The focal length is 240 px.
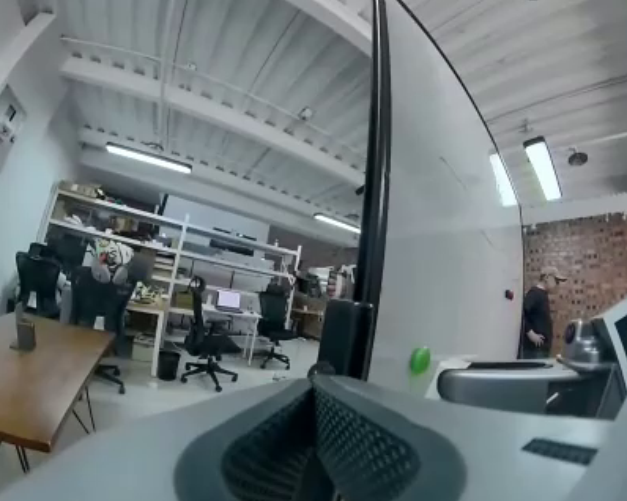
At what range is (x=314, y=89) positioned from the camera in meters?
2.140

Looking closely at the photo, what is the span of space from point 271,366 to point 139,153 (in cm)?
365.5

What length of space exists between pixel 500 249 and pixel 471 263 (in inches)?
12.12

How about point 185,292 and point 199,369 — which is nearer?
point 199,369

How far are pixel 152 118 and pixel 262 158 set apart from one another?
5.660 ft

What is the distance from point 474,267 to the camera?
1.248 feet

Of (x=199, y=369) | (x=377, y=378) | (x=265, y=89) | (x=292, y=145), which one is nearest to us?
(x=377, y=378)

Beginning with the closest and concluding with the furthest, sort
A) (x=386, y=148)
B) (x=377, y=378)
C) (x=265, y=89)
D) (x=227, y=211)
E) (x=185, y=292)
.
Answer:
(x=377, y=378)
(x=386, y=148)
(x=265, y=89)
(x=185, y=292)
(x=227, y=211)

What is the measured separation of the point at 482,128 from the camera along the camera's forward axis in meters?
0.596

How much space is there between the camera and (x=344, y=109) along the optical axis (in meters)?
2.370

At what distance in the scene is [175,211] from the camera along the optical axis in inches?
174.43

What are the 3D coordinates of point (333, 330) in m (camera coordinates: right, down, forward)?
(0.015, 0.060, 0.173)

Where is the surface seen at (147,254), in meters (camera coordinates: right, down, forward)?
(-2.493, 0.048, 3.148)

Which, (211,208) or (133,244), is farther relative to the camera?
(211,208)

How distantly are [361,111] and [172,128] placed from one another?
2.615 meters

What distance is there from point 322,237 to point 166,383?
402.0 cm

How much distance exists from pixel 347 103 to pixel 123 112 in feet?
9.885

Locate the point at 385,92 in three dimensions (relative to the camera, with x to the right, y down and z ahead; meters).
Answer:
(0.081, -0.180, 0.237)

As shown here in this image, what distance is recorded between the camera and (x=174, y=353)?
92.06 inches

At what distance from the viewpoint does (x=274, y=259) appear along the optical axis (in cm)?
512.0

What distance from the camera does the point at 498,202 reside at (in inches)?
23.76

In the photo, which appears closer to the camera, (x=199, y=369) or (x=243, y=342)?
(x=199, y=369)

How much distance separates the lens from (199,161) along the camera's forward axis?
3.853 m
